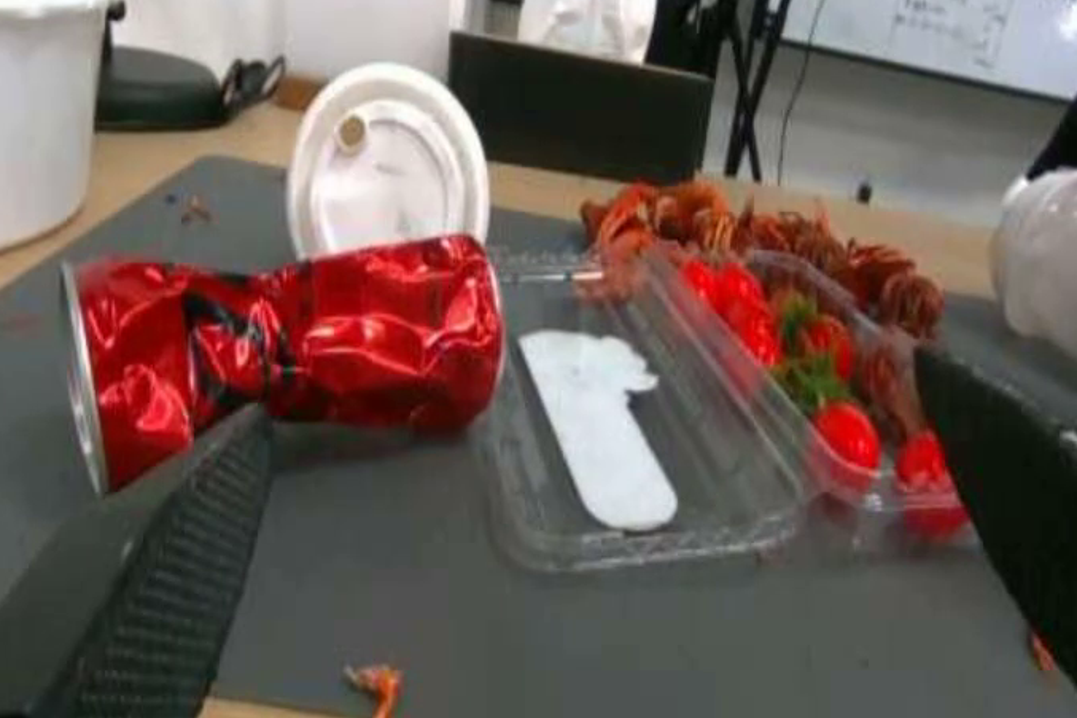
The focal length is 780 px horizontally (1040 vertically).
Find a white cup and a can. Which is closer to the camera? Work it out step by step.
White cup: at (387, 158), depth ≈ 32.7 cm
Can: at (287, 344), depth ≈ 22.8 cm
Depths: 22.8 < 32.7
Answer: can
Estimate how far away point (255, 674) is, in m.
0.184
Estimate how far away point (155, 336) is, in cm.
21.3
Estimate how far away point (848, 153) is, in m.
2.749
